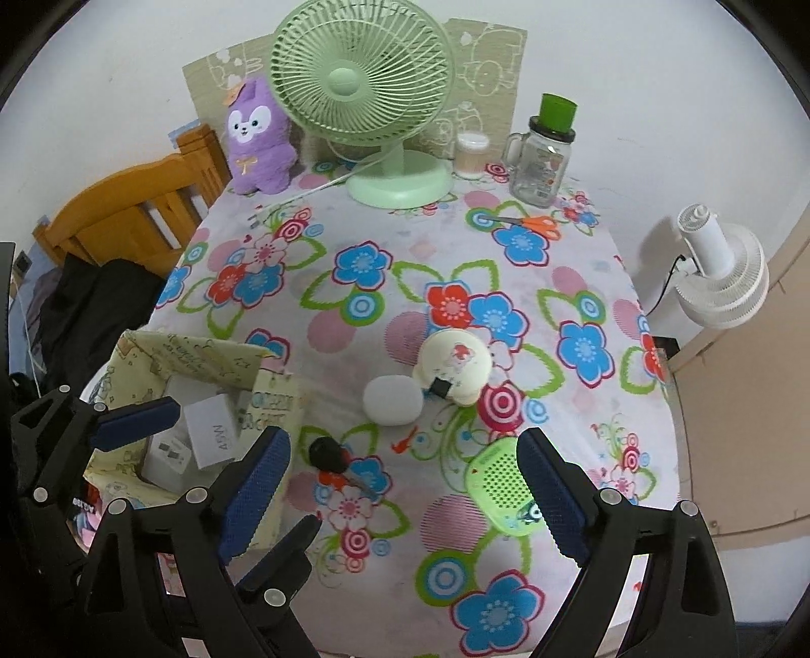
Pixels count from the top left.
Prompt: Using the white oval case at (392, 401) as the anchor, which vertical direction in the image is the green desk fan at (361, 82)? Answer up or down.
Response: Up

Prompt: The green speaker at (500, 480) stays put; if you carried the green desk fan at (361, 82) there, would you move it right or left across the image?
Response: Right

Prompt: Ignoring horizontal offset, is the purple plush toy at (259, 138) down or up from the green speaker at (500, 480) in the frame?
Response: Up

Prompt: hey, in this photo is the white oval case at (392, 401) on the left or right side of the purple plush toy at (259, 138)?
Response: Right

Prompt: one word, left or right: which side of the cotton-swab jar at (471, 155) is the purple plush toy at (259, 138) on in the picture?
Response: Left

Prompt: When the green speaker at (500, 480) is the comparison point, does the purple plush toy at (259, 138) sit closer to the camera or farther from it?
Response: Farther

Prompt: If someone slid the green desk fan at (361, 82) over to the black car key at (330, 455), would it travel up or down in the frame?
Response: Down

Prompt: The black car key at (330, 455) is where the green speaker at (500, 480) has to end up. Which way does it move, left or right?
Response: Left

